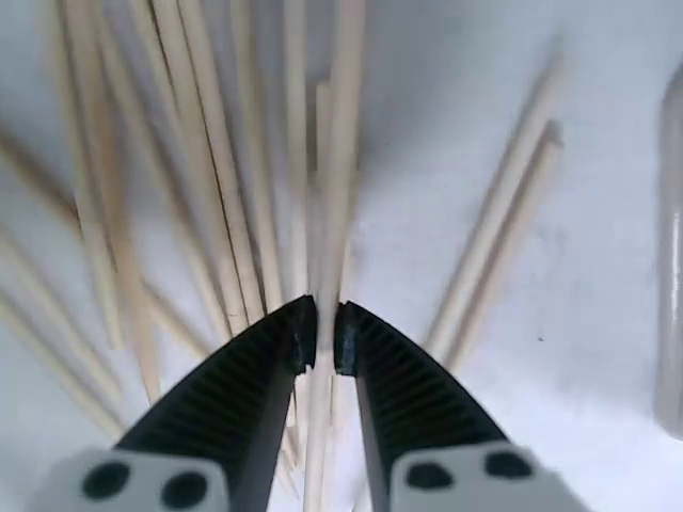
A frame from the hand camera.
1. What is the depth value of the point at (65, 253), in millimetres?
approx. 163 mm
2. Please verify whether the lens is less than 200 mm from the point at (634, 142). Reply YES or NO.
YES
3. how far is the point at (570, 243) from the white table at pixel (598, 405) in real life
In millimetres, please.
approx. 73 mm
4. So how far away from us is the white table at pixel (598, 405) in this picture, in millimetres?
approx. 185 mm
